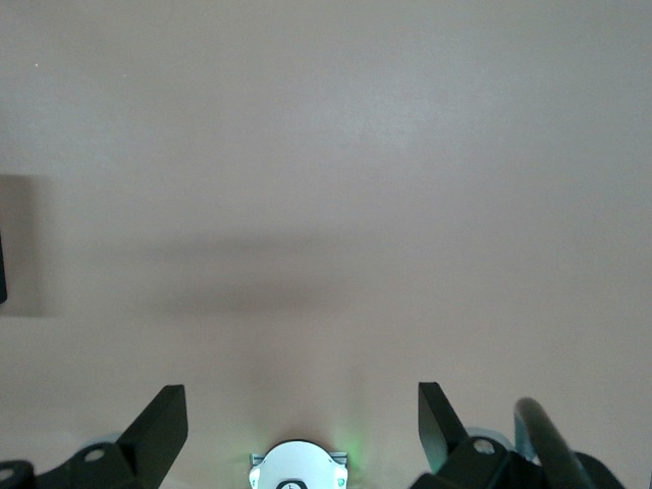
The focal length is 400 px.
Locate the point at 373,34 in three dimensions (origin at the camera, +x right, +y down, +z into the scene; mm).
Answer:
(69, -328, 605)

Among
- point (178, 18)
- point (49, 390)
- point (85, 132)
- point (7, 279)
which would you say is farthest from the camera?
point (49, 390)

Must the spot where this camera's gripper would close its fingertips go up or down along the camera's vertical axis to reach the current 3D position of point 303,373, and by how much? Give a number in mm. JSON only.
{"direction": "down", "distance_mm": 176}

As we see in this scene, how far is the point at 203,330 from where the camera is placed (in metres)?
0.717

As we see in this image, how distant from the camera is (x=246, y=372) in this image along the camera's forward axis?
0.732 meters

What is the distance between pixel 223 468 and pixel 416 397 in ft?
1.335

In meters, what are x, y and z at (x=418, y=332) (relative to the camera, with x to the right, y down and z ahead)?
(0.161, 0.155, 0.707)

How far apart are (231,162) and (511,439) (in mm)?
727

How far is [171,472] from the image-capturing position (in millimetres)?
782

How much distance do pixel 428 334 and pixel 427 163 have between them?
301 mm

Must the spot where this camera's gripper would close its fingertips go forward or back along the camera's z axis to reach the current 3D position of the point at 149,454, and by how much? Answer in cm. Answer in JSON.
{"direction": "back", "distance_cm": 4.5}

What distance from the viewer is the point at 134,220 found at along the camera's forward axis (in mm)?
677

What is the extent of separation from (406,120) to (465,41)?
146mm

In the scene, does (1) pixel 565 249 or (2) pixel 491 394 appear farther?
(2) pixel 491 394

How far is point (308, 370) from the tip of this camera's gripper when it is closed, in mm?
590

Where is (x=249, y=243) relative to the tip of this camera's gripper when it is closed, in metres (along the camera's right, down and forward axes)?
(-0.126, -0.063, 0.517)

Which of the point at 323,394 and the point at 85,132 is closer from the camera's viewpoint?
the point at 85,132

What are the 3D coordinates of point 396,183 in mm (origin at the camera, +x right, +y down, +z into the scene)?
(113, -103, 653)

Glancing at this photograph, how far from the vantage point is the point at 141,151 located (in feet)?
2.137

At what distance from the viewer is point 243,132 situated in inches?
25.25

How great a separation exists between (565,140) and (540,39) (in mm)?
161

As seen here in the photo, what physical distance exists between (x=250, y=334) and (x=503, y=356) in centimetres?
46.2

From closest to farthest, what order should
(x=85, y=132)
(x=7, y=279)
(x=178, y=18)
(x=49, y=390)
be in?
(x=178, y=18) < (x=85, y=132) < (x=7, y=279) < (x=49, y=390)

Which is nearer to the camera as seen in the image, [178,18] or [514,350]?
[178,18]

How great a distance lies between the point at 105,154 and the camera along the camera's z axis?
65.4 cm

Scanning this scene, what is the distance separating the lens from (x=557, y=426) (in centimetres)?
73.9

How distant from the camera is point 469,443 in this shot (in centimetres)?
10.7
